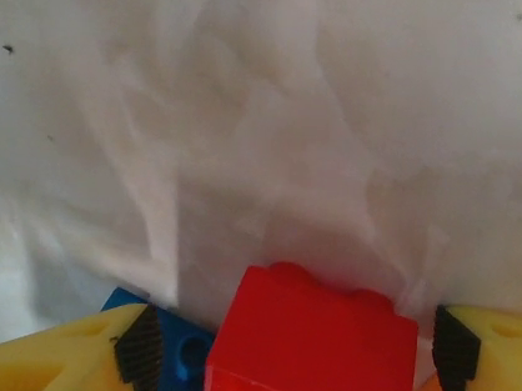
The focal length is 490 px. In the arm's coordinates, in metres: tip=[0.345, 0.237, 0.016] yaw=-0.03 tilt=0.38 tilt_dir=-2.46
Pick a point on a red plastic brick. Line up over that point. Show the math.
Red plastic brick: at (310, 350)
Spot straight below the gripper: (300, 328)
Error right in the image ≈ 0.005 m
Error up in the image ≈ 0.014 m (measured parallel to the ground, though from here the point appears below the landing spot)
Image right, in the arm's axes = (cos(yaw), sin(yaw)) = (cos(-0.03), sin(-0.03)) = (1.000, -0.030)
Image up, in the arm's axes = (-sin(yaw), cos(yaw)) = (0.030, 1.000)
Move = error right · image right + error up · image up = 0.005 · (1.000, -0.030) + 0.014 · (0.030, 1.000) = (0.005, 0.014) m
New position = tip + move = (0.345, 0.237) + (0.005, 0.014) = (0.350, 0.251) m
Length of the move = √(0.005² + 0.014²) = 0.015 m
Lined up before moving (within 0.02 m)? 0.015 < 0.02, so yes
